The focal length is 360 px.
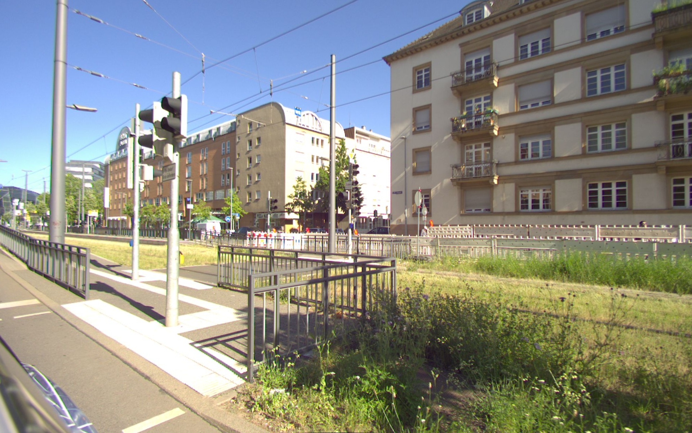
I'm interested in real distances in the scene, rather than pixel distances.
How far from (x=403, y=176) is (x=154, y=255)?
60.9 ft

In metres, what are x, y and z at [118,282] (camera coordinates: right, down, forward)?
(-5.47, 1.61, 8.87)

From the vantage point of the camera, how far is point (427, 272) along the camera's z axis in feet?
37.2

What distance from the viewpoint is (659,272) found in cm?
877

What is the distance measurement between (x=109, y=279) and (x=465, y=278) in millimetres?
9475

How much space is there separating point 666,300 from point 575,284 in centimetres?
198

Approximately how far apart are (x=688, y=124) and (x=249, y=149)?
51167 mm

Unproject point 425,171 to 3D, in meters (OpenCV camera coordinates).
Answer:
(6.41, -3.18, 27.27)

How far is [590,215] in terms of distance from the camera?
2029 centimetres

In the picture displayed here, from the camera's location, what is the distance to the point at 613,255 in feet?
34.5

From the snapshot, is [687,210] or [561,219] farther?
[561,219]

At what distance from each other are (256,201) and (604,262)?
50.4 metres

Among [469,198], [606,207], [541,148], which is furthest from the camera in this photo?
[469,198]

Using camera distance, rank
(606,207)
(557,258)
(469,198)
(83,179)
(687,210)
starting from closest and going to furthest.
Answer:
(557,258)
(687,210)
(606,207)
(469,198)
(83,179)

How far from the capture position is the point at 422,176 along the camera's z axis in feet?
90.1

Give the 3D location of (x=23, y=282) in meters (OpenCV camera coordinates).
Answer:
(-7.78, 1.59, 8.81)

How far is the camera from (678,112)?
18142 mm

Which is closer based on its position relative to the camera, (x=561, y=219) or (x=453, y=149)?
(x=561, y=219)

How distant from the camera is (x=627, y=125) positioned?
19476mm

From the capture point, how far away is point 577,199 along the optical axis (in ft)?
68.0

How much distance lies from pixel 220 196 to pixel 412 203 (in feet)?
157

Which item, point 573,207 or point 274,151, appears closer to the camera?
point 573,207

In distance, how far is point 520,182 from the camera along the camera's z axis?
74.7 feet
